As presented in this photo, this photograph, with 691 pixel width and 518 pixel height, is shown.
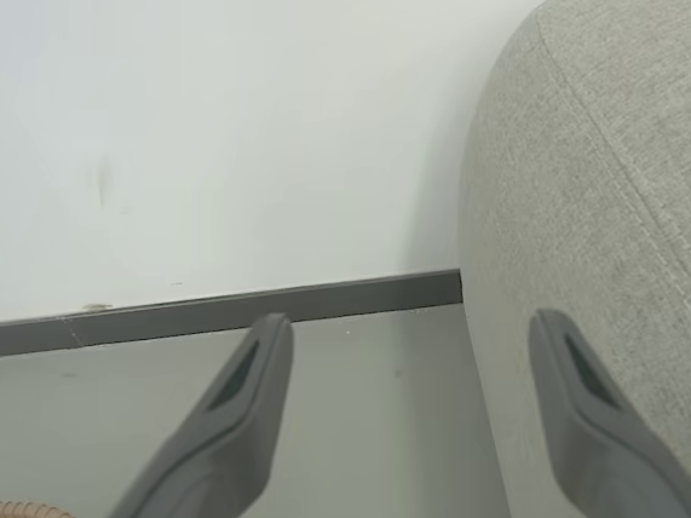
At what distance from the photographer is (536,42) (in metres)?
0.288

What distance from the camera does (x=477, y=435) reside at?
0.483 m

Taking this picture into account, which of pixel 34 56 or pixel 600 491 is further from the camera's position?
pixel 34 56

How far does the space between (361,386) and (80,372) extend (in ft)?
0.915

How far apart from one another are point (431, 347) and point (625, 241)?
1.250ft

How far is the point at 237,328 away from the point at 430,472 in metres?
0.241

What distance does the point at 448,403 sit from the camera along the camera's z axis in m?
0.510

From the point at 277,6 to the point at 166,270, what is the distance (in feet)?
0.857

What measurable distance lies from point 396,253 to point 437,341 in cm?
9.5

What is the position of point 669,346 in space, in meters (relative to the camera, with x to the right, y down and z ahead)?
(0.091, 0.024, 0.160)

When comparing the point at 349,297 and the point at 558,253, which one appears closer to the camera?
the point at 558,253

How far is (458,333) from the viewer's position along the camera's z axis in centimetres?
56.2

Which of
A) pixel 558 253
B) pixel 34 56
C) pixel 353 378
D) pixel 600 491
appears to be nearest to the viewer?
pixel 600 491

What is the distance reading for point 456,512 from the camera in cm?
43.8

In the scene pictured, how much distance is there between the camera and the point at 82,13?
0.396 metres

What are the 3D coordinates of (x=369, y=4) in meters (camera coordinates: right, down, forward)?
(0.017, -0.161, 0.392)

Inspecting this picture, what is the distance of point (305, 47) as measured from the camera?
0.412 meters

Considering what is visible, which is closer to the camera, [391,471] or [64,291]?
[391,471]

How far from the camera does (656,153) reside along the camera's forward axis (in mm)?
193

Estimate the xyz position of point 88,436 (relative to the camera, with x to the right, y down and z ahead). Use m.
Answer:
(-0.228, 0.159, 0.534)

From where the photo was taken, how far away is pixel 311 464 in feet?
1.589

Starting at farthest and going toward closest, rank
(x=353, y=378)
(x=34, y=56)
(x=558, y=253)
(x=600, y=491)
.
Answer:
(x=353, y=378)
(x=34, y=56)
(x=558, y=253)
(x=600, y=491)

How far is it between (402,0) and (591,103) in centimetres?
19.7
